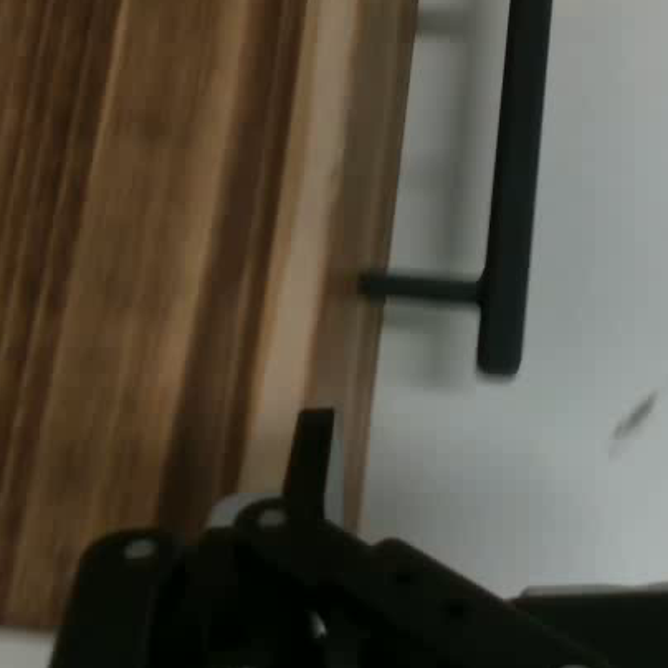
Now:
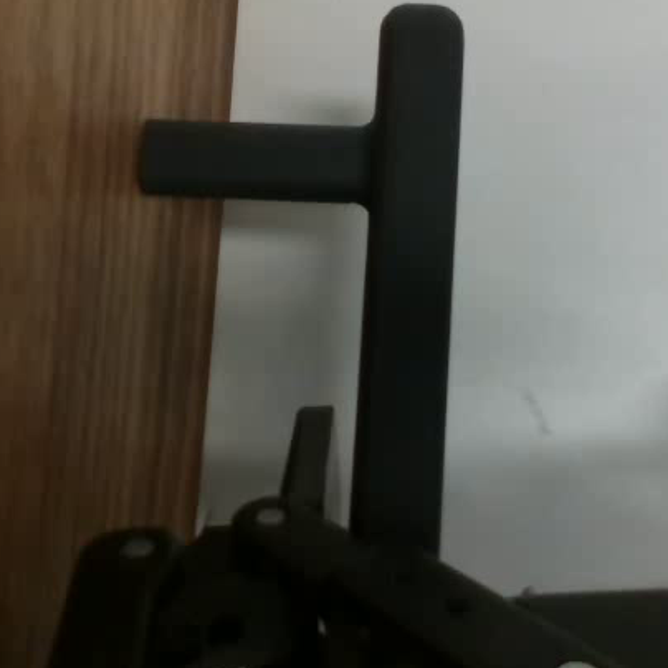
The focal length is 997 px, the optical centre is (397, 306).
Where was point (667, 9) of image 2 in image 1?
out of view
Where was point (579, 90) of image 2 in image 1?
out of view
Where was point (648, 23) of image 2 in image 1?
out of view
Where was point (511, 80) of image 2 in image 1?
out of view
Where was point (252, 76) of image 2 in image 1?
out of view
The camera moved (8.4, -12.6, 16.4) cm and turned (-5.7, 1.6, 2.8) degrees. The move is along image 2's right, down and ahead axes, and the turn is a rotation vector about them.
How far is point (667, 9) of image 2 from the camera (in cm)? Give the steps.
In image 1: out of view, so can't triangulate
Estimated depth ≈ 22.8 cm
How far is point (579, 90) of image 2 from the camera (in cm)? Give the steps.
In image 1: out of view, so can't triangulate
Estimated depth ≈ 22.7 cm
